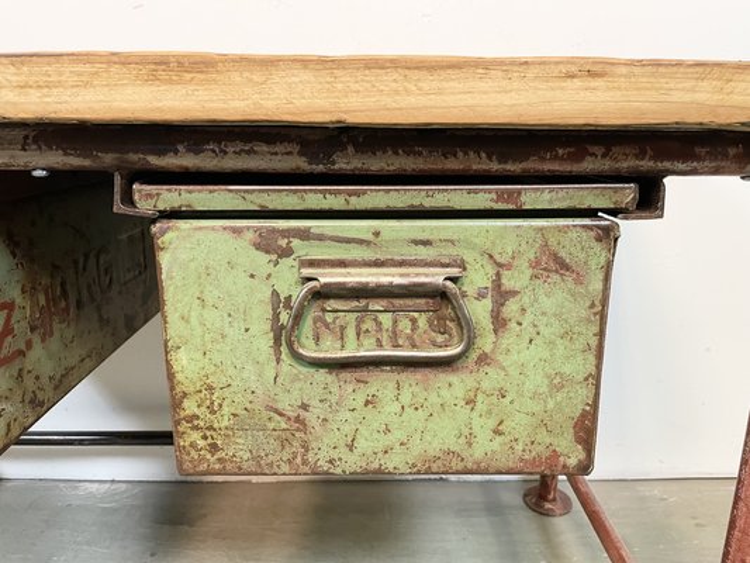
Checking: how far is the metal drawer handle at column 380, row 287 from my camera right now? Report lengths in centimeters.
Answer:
66.3 cm.
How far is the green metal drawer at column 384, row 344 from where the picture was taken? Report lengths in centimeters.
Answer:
68.0 cm.
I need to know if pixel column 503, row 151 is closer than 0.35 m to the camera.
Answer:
No.
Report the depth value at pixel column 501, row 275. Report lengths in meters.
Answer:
0.670 m.
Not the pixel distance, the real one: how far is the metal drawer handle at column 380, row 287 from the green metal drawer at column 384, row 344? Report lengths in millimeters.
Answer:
43 mm.
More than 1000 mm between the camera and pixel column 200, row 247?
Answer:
No.
